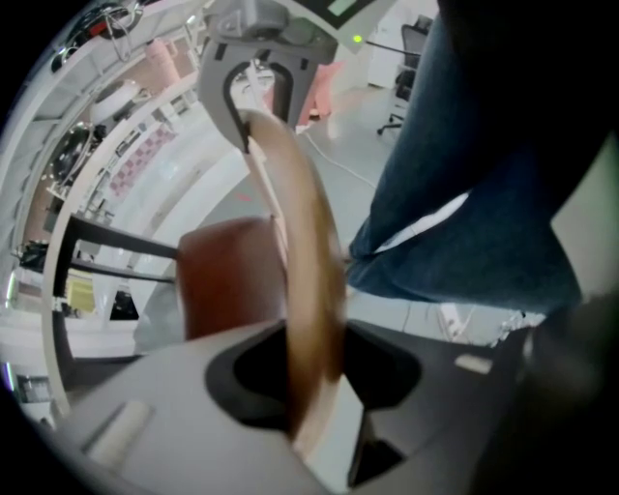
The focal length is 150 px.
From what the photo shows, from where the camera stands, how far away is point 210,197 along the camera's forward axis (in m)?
1.031

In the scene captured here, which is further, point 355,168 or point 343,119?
point 343,119

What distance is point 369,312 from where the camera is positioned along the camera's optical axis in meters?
0.669

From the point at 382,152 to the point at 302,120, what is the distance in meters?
0.803

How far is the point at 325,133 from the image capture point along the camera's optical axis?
1076 mm

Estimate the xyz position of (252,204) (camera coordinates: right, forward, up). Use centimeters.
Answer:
(-36.2, 86.1, 27.0)

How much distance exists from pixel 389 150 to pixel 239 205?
48.53 inches

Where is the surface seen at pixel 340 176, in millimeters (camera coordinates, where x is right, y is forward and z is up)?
(207, 915, 480)

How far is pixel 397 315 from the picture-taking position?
64.8 cm

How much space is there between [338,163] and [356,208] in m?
0.390

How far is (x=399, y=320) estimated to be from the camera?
63.8 cm

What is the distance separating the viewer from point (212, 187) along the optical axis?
3.501 ft

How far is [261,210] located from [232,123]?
2.579 feet

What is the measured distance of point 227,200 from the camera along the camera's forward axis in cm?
89.2

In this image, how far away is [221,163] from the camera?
1.152 metres
